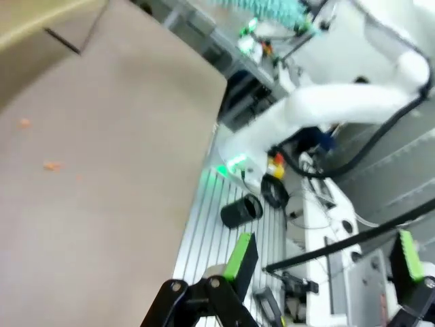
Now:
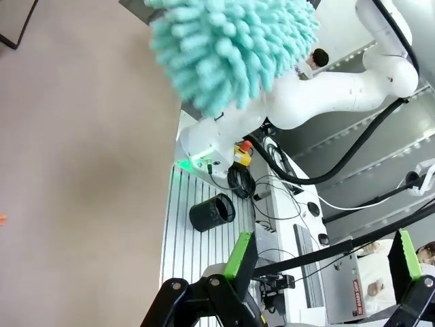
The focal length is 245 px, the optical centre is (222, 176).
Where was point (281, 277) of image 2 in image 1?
[305, 283]
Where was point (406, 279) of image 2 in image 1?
on the gripper
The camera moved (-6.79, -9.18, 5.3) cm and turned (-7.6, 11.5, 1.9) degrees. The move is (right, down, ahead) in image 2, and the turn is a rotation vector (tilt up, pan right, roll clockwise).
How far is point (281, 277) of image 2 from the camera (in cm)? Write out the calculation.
In image 1: (305, 283)
Lens distortion: too large to triangulate
Depth by eye ≈ 74.6 cm
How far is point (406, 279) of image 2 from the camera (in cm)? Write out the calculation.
In image 1: it moves with the camera, so can't triangulate
Depth by eye ≈ 8.4 cm
